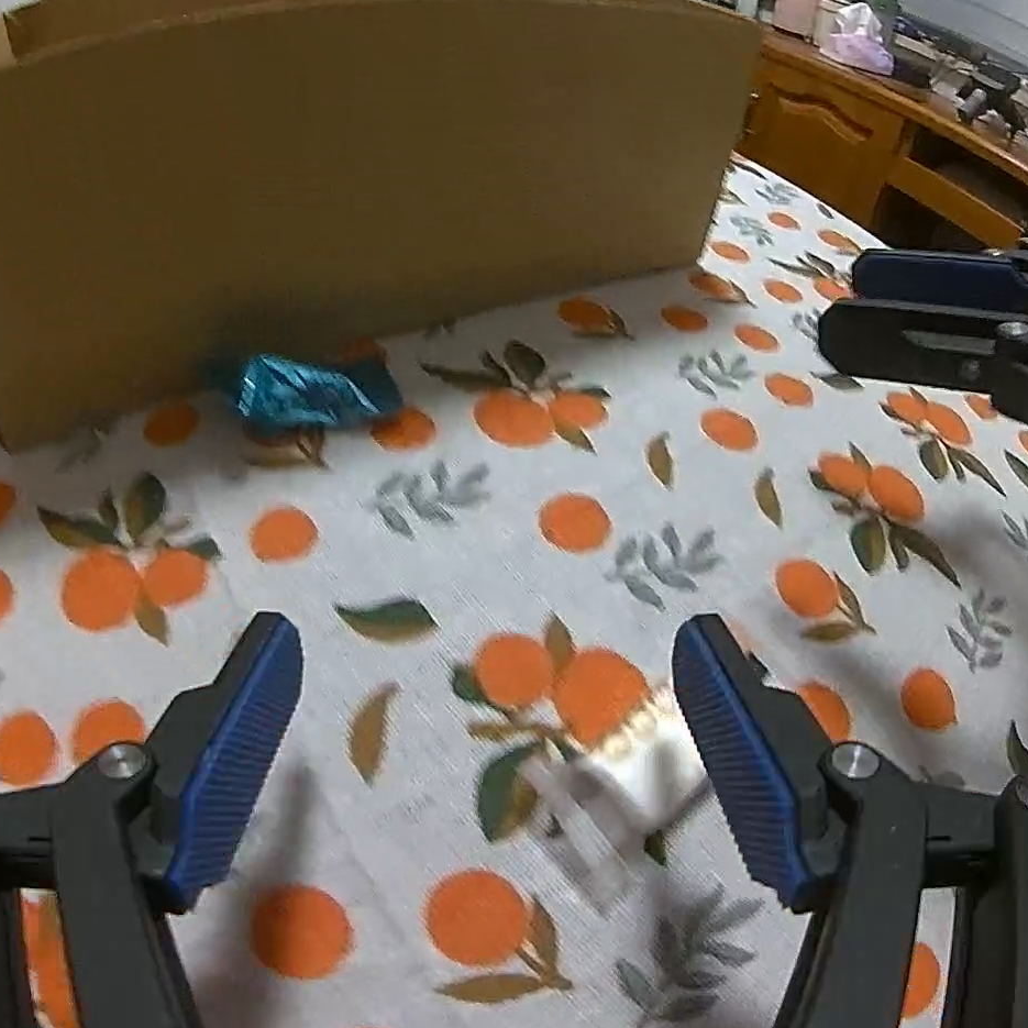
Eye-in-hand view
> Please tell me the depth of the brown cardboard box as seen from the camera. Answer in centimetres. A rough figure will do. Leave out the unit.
18
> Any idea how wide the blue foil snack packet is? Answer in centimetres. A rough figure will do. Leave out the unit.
2
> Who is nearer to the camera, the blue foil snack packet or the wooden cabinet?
blue foil snack packet
